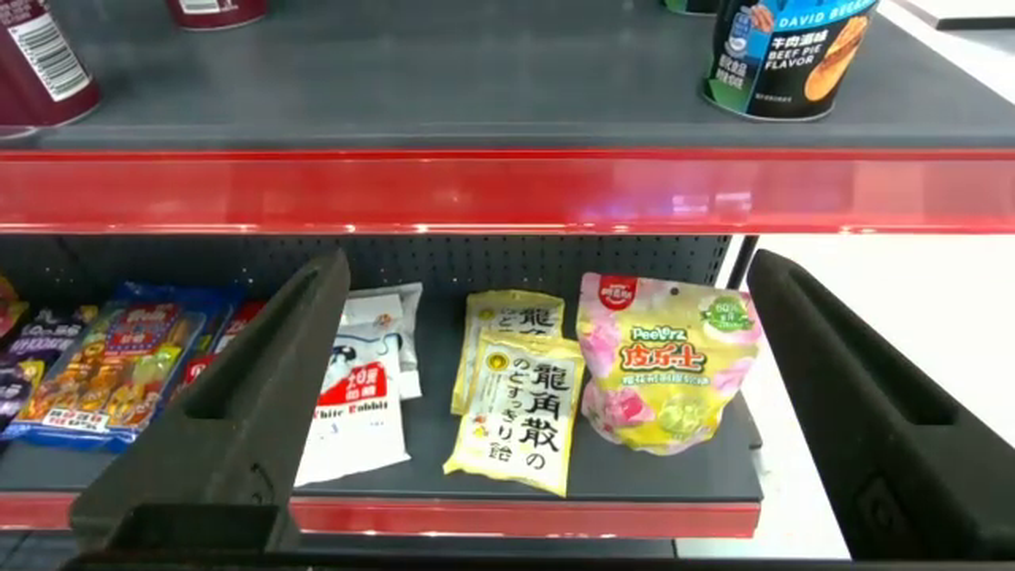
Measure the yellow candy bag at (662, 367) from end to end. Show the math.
True size ~ 15.3 cm
Opposite edges: (585, 358), (742, 377)
Apparent size = sqrt((742 - 585)**2 + (377 - 358)**2) = 158 px
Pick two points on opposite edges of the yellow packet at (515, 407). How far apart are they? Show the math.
True size ~ 11.9 cm
Opposite edges: (471, 399), (574, 419)
Apparent size = sqrt((574 - 471)**2 + (419 - 399)**2) = 105 px
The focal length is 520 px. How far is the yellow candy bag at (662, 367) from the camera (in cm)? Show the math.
Distance from the camera = focal length * true size / apparent size = 520 * 15.3 / 158 = 50.4 cm
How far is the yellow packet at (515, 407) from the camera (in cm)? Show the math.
Distance from the camera = focal length * true size / apparent size = 520 * 11.9 / 105 = 58.9 cm
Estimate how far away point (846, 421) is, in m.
0.088
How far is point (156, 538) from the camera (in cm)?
6.1
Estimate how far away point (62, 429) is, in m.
0.579
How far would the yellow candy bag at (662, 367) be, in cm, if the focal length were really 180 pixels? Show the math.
Distance from the camera = focal length * true size / apparent size = 180 * 15.3 / 158 = 17.4 cm
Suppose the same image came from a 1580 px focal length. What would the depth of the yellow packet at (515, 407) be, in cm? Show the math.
Distance from the camera = focal length * true size / apparent size = 1580 * 11.9 / 105 = 179.1 cm
